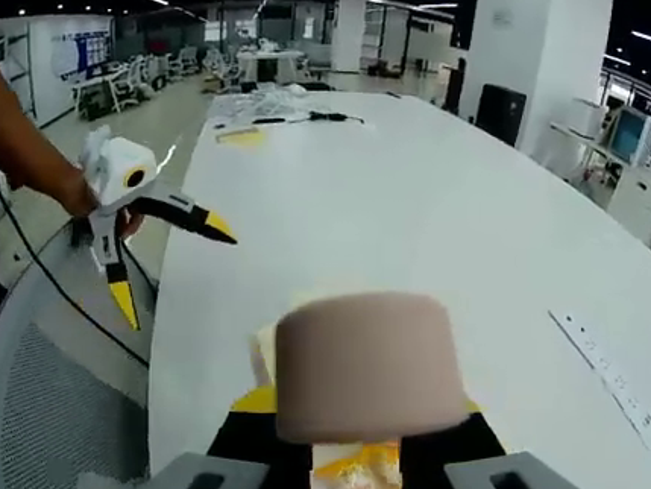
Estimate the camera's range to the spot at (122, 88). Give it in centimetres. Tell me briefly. The z-distance from the camera to the spot at (122, 88) is 450.4 cm.
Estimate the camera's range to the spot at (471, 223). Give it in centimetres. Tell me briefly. The z-distance from the camera to the spot at (471, 223) is 61.8 cm.
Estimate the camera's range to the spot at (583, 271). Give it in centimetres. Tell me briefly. The z-distance from the camera to the spot at (583, 271) is 50.3 cm.
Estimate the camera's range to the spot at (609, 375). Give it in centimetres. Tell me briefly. The z-distance from the camera to the spot at (609, 375) is 30.4 cm.
